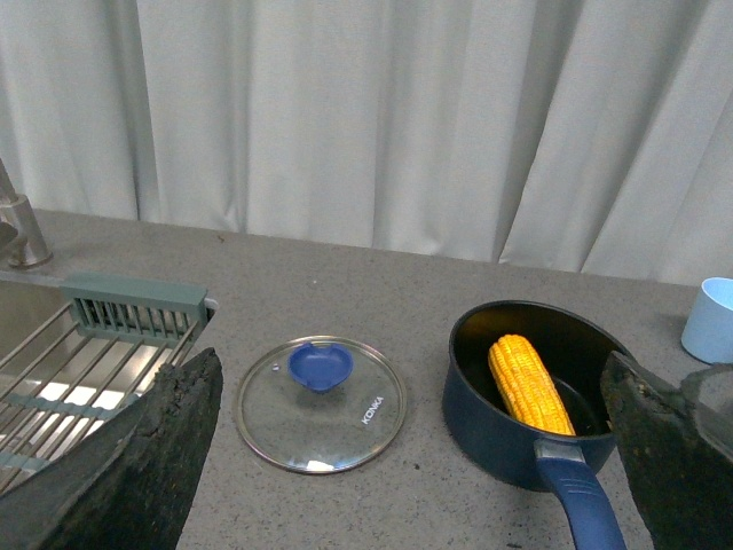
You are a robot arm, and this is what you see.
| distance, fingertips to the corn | 34 cm. |
